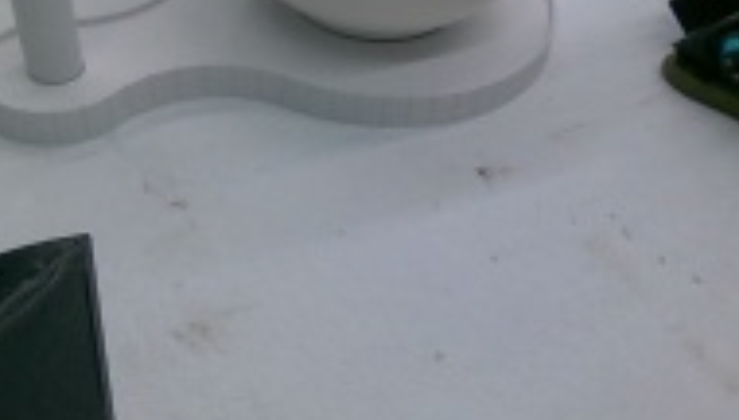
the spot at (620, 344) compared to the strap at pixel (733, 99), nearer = the spot at (620, 344)
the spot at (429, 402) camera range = 256mm
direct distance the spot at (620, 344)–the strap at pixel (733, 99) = 150mm
